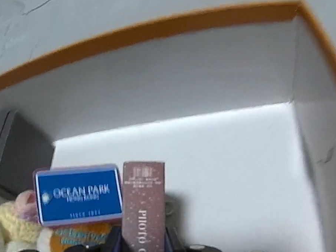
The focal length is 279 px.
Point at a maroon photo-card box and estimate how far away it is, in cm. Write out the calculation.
Pixel: (143, 215)
Edges: (121, 233), (165, 232)
Size in the image = √((165 − 121)² + (233 − 232)²) = 44 px
Real size ≈ 2.1 cm
Distance = focal length × real size ÷ size in the image = 279 × 2.1 ÷ 44 = 13.3 cm
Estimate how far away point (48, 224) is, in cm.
17.1
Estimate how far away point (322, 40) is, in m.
0.126
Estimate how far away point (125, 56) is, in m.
0.198
